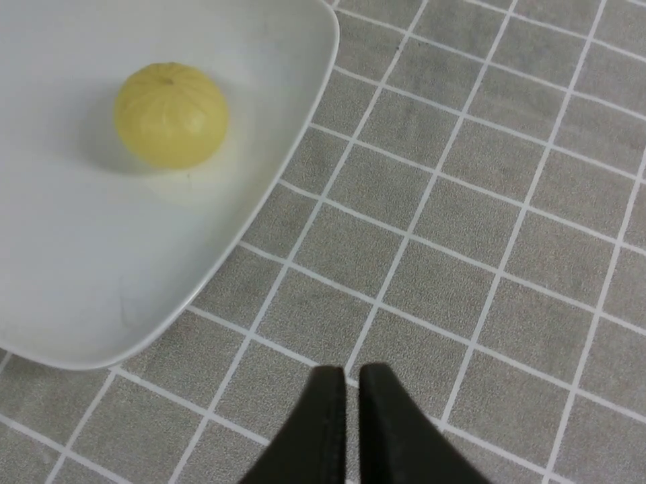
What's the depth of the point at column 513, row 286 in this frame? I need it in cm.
29.8 centimetres
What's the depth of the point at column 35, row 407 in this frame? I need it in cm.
27.6 centimetres
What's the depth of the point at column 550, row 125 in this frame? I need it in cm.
33.5 centimetres
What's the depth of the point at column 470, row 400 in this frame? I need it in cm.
27.5 centimetres
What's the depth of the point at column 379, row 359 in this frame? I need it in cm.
28.4 centimetres
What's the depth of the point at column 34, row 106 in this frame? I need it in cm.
33.8 centimetres
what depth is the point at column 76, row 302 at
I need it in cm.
29.2 centimetres
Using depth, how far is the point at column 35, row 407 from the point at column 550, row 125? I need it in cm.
29.5 centimetres
